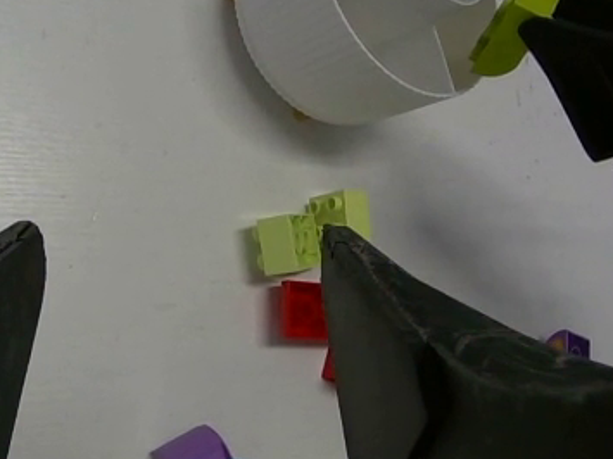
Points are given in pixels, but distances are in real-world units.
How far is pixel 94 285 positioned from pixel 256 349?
10.4cm

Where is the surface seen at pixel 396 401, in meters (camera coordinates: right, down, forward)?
(0.011, 0.022, 0.095)

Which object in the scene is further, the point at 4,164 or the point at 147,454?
the point at 147,454

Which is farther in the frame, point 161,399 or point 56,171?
point 161,399

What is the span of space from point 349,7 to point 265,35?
50mm

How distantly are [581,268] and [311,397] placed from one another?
319mm

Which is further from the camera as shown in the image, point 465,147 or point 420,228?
point 465,147

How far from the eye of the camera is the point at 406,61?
0.39 meters

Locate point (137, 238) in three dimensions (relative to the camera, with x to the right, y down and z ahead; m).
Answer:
(-0.088, 0.005, 0.348)

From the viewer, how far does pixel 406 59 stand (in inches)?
15.34

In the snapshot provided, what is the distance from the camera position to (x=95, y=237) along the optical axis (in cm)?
33.3

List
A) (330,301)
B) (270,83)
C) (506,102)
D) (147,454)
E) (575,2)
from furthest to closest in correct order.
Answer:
(506,102) → (270,83) → (575,2) → (147,454) → (330,301)

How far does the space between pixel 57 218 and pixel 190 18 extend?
0.15 meters

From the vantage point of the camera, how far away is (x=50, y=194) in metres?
0.32

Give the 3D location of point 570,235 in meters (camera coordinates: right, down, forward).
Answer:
(0.223, 0.003, 0.621)

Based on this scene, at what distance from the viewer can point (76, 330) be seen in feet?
1.05

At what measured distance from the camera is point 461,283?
515 mm

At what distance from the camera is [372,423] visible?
108 millimetres

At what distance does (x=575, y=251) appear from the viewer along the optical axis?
62.3 centimetres

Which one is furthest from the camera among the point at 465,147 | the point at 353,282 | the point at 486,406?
the point at 465,147

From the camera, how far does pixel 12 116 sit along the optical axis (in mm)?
310

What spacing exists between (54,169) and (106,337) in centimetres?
8.7

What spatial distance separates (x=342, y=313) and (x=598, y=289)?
22.21 inches
